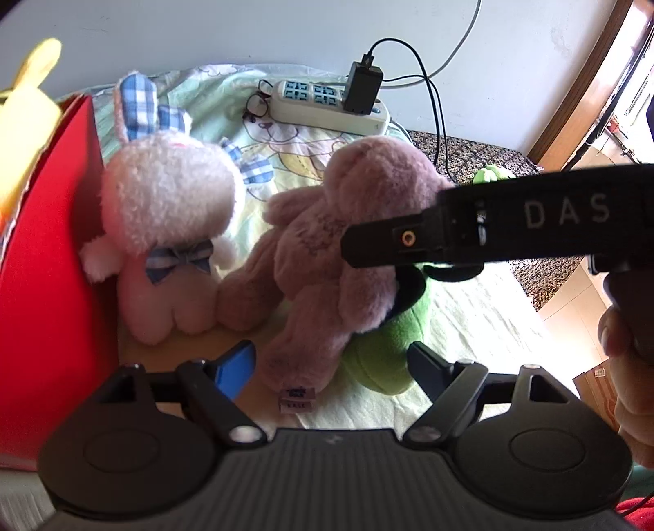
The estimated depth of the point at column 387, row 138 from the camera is 14.6 centimeters.
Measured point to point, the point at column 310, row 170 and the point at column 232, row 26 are 37.5 centimeters apart.
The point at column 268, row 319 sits 20.9 centimeters from the camera.
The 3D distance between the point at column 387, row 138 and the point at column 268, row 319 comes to 14.1 centimeters.
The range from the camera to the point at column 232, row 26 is 39.3 centimeters.
